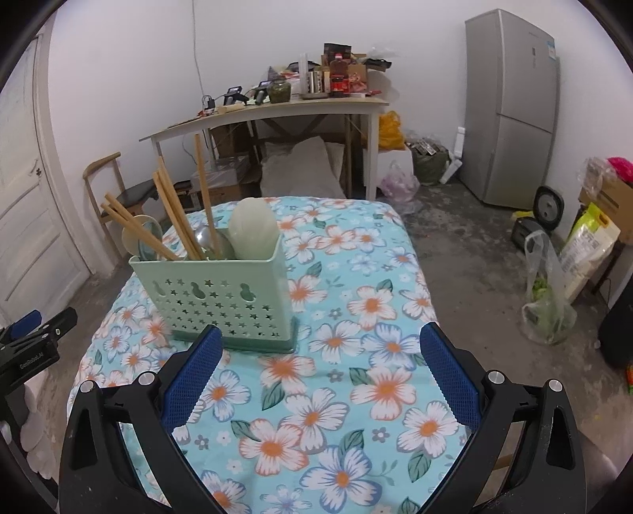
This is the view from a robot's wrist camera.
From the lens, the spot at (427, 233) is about 51 inches away.
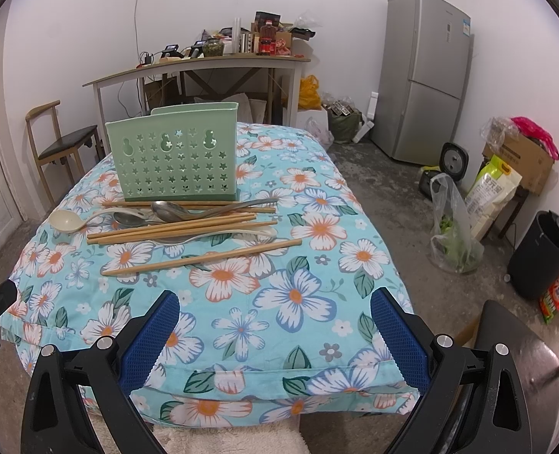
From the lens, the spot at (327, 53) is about 69 inches away.
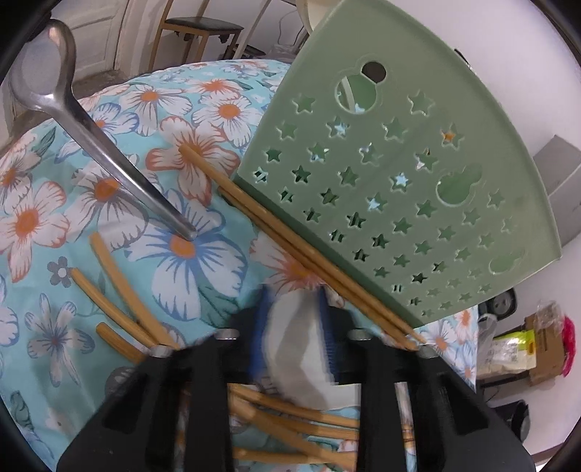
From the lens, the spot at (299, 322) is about 4 inches away.
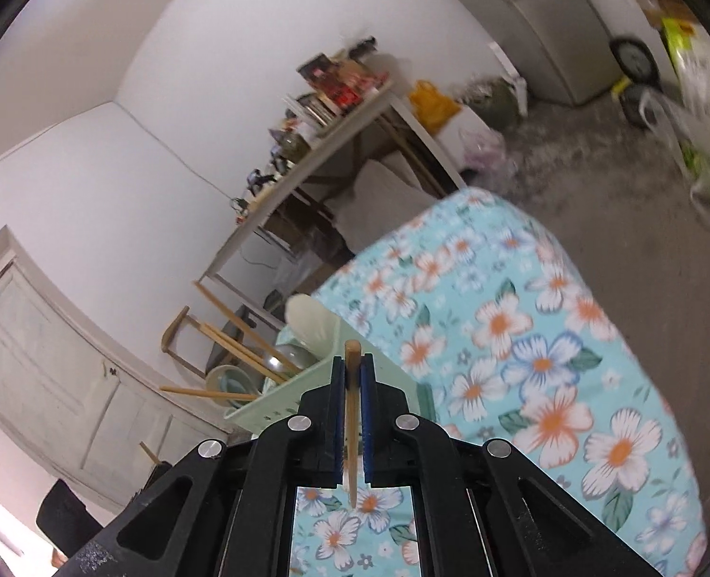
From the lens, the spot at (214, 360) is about 54 inches away.
